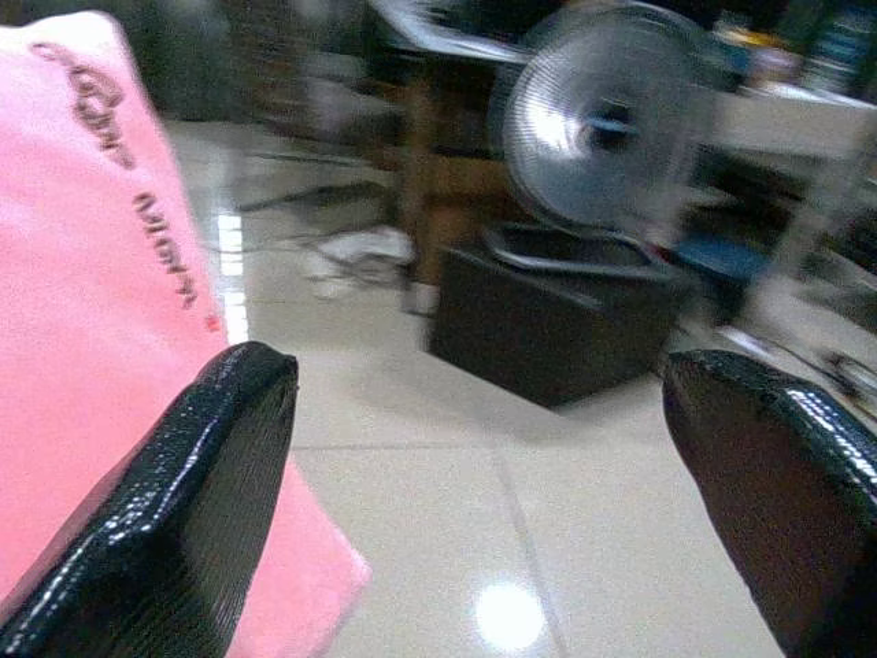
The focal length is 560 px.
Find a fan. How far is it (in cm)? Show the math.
Pixel: (600, 124)
Opposite edges: (492, 133), (697, 143)
Span in the image = sqrt((697 - 492)^2 + (143 - 133)^2) = 205 px
Real span ≈ 39.8 cm
Distance = focal length * real span / span in the image = 560 * 39.8 / 205 = 108.7 cm
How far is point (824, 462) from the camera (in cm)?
6.5
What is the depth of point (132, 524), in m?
0.06
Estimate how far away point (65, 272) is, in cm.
22.9
